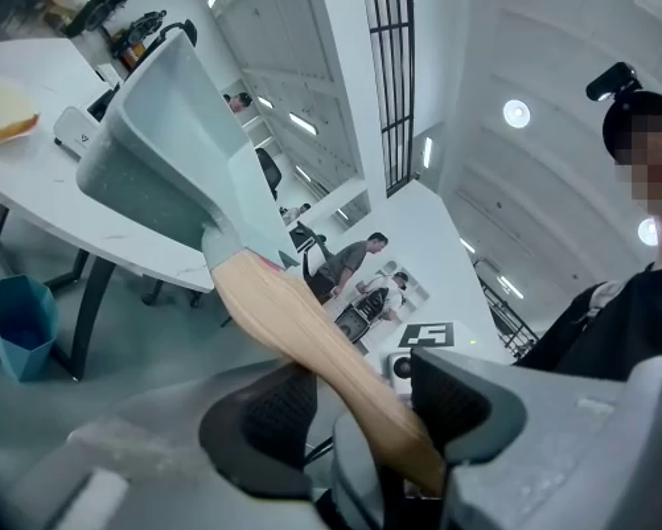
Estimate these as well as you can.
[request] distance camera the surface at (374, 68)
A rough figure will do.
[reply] 1.6 metres
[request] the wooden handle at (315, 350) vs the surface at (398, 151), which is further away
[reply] The surface at (398, 151)
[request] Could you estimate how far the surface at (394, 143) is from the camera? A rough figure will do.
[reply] 3.0 metres
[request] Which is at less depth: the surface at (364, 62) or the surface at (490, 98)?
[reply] The surface at (364, 62)
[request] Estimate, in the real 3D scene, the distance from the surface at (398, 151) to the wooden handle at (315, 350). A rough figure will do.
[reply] 4.0 metres
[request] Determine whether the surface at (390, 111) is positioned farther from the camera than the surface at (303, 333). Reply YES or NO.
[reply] YES
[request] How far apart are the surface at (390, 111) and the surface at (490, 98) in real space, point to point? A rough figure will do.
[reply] 2.0 metres
